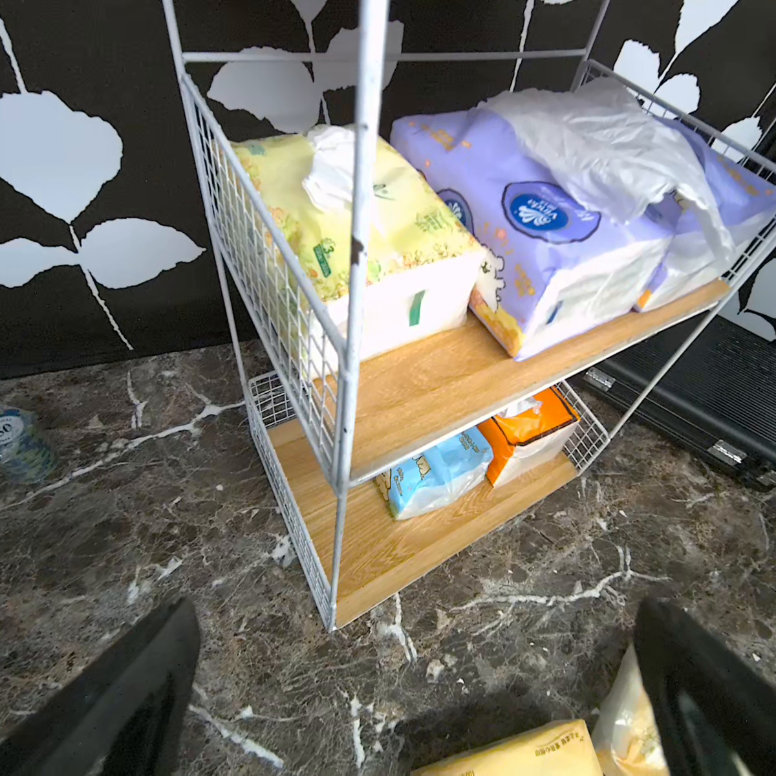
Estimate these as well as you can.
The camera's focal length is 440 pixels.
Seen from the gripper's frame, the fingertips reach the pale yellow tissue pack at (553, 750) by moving 88 millimeters to the right, 257 millimeters down and 94 millimeters forward.
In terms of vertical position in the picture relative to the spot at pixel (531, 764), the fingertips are further up.
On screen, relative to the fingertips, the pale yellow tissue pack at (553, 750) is lower.
